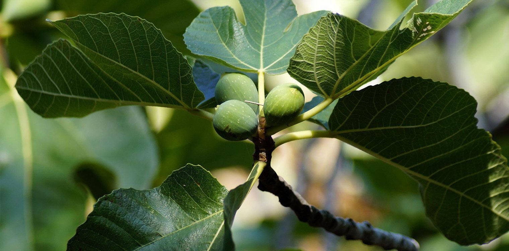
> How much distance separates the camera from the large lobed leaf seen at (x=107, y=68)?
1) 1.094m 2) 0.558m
2) 0.558m
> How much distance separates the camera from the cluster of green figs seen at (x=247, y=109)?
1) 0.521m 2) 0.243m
1) 0.521m
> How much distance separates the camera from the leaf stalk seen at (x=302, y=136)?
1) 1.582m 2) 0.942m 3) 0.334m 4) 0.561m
4) 0.561m
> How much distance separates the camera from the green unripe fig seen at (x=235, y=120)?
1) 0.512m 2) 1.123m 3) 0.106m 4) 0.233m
1) 0.512m
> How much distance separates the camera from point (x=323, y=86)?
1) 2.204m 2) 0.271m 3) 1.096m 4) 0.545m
4) 0.545m
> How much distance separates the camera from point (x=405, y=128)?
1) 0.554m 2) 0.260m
1) 0.554m
